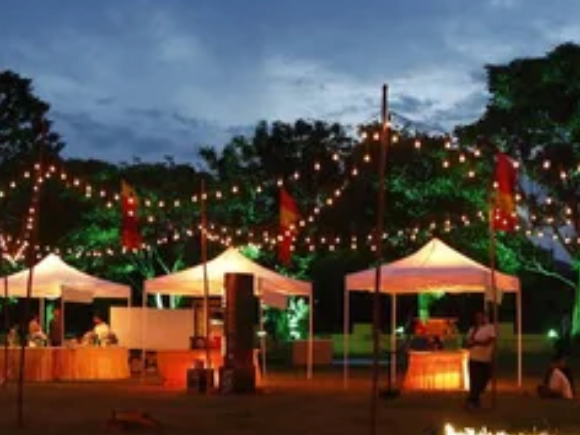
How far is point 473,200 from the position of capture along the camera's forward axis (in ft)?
110

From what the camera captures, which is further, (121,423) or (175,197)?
(175,197)

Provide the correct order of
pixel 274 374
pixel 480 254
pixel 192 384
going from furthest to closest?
pixel 480 254, pixel 274 374, pixel 192 384

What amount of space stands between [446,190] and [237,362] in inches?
679

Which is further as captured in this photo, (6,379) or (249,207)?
(249,207)

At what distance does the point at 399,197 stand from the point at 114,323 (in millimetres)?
15575

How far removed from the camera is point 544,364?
30.0m

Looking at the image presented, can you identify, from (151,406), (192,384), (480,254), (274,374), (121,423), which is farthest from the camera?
(480,254)

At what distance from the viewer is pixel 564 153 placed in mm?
34856

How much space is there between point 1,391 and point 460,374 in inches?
305

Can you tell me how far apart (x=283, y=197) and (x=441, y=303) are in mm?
26199

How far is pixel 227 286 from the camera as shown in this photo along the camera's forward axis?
1811 cm

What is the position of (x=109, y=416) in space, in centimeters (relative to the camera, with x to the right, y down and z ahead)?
(-223, 246, 1352)

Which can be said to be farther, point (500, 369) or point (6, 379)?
point (500, 369)

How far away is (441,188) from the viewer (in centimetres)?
3392

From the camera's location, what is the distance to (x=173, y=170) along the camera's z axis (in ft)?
126

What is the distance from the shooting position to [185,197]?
37.1 metres

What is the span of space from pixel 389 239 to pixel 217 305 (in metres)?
10.9

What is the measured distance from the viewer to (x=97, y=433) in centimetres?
1175

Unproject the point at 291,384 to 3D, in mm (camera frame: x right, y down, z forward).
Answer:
(22, 3102, 20340)

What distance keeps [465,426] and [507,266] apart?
22.7 metres

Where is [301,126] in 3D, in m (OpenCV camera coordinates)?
(0.39, -3.16, 39.01)

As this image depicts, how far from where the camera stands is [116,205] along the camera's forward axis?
1352 inches
